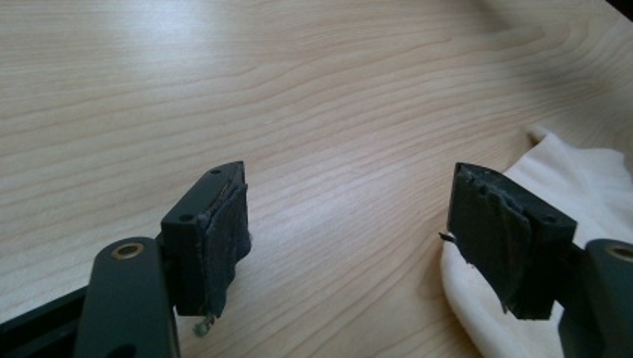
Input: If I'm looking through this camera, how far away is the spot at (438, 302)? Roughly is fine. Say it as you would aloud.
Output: Thirteen centimetres.
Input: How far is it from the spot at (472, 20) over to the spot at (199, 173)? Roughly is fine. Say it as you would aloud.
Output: Twenty-six centimetres.
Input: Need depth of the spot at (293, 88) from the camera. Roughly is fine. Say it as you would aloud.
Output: Sixteen centimetres.
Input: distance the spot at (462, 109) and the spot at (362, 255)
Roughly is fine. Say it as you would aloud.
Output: Twelve centimetres.
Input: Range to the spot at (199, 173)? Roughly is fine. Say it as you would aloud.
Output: Thirteen centimetres.
